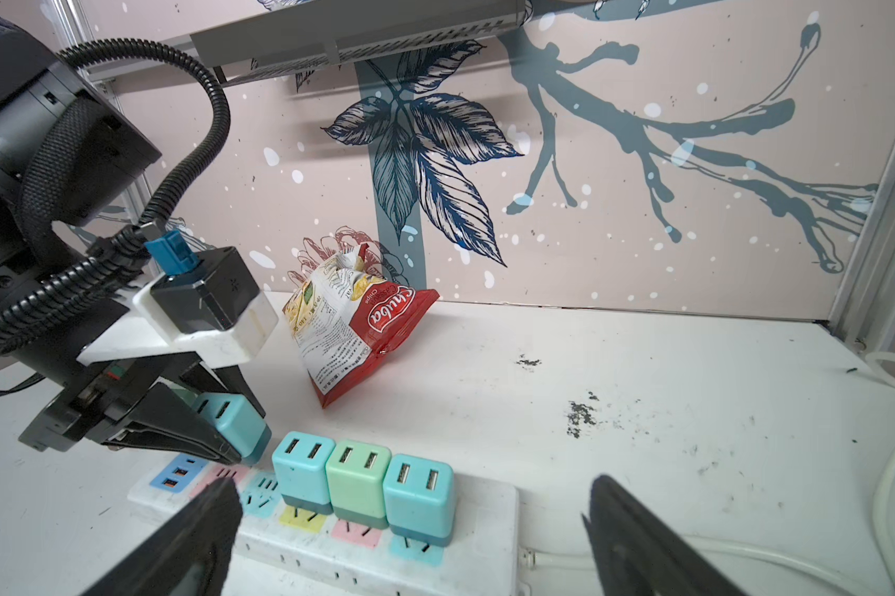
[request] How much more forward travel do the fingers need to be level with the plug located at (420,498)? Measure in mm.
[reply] 71 mm
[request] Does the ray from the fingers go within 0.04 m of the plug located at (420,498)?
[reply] no
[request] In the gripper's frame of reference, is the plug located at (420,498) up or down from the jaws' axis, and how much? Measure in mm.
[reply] 106 mm down
